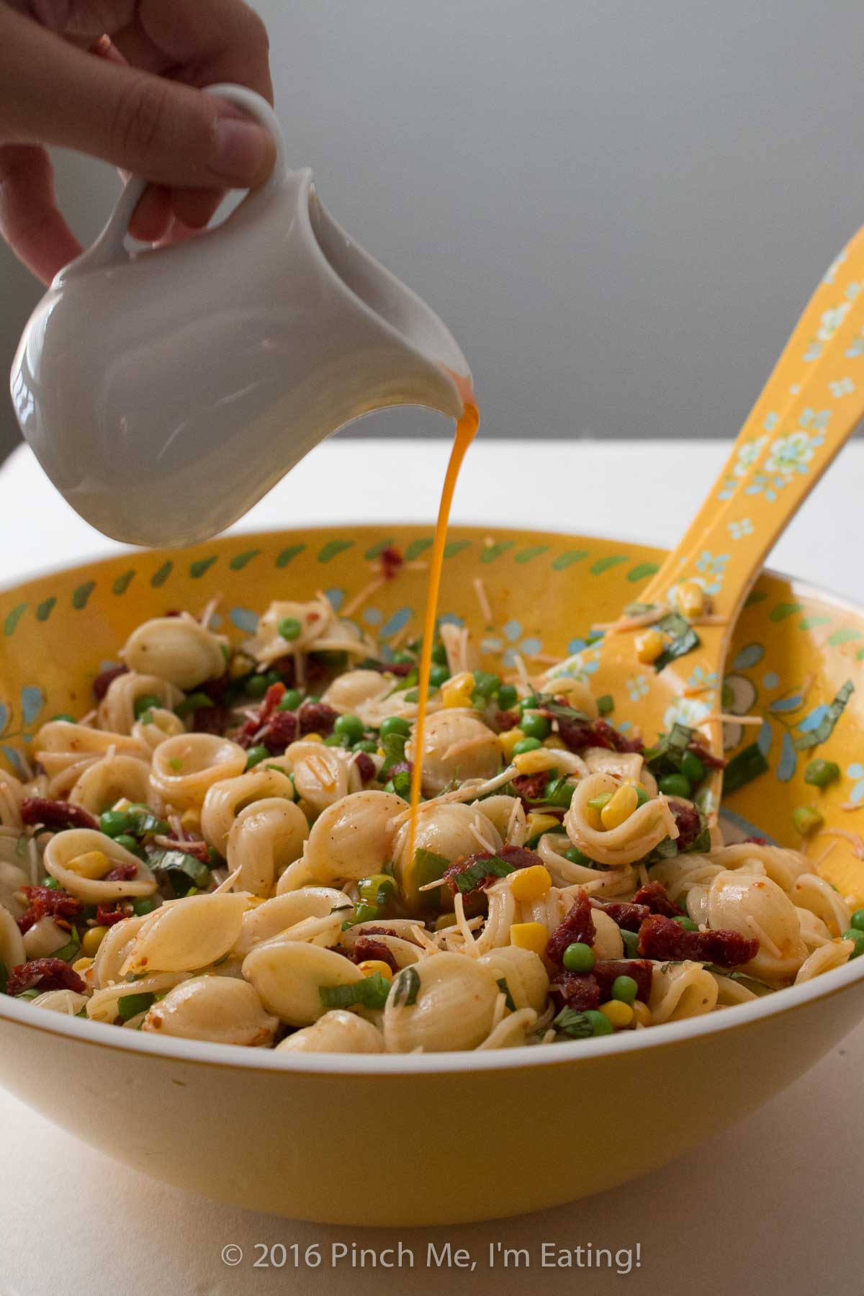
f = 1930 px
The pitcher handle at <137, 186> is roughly 1.2 inches across.
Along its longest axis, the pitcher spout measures 2.7 inches.
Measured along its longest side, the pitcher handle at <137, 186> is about 2.7 inches.
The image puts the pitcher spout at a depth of 18.5 inches.
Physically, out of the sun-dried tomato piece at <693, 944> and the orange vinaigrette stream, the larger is the orange vinaigrette stream.
